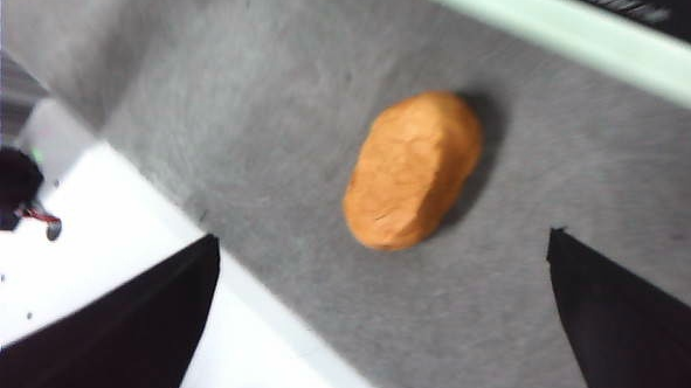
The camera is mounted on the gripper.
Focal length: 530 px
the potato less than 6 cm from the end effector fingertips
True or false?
false
